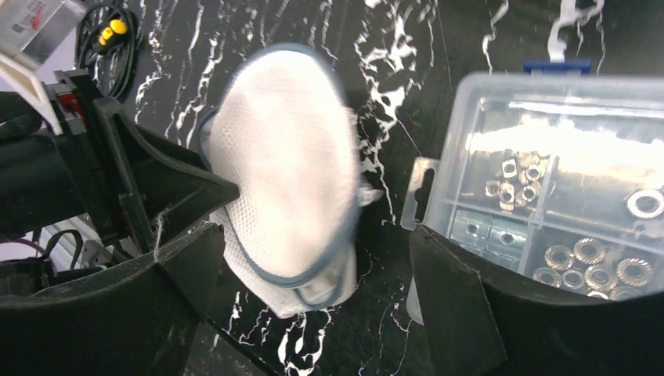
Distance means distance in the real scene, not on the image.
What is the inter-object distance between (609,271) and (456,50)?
0.500 ft

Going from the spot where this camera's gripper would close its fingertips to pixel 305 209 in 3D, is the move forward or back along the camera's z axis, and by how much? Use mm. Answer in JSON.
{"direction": "forward", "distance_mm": 78}

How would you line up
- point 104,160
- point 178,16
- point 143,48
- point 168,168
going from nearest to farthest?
point 104,160 → point 168,168 → point 178,16 → point 143,48

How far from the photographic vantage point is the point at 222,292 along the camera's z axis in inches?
13.10

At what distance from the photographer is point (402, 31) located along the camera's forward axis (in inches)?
9.48

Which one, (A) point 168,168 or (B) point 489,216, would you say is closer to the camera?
(B) point 489,216

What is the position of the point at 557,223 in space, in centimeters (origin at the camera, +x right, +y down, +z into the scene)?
(11.9, 1.7, 17.8)

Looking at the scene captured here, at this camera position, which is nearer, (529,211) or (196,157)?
(529,211)

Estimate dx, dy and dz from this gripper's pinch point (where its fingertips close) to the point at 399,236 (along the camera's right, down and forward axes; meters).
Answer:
(0.054, 0.014, 0.085)

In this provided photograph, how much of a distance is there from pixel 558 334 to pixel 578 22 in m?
0.199

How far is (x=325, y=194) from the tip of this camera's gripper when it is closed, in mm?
66

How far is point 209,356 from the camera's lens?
13.39 inches

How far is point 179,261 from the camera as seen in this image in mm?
103

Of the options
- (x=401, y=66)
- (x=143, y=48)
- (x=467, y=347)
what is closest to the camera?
(x=467, y=347)

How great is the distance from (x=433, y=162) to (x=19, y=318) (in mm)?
176

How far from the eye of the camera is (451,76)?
0.220 m

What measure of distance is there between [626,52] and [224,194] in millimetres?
261

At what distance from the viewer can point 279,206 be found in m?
0.248

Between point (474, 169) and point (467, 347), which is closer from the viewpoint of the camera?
point (467, 347)

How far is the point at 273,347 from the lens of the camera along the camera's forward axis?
11.54 inches

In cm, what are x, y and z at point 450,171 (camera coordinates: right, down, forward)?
(6.1, -1.0, 17.6)

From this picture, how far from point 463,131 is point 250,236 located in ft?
0.556

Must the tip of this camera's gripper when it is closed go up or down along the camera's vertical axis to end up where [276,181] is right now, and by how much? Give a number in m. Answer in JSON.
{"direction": "up", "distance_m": 0.025}

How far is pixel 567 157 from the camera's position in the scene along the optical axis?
0.577 feet

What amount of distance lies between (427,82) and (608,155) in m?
0.111

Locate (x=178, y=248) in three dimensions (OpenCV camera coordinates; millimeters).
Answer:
(-50, 18, 109)

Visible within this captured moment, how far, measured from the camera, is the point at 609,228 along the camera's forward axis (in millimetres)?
167
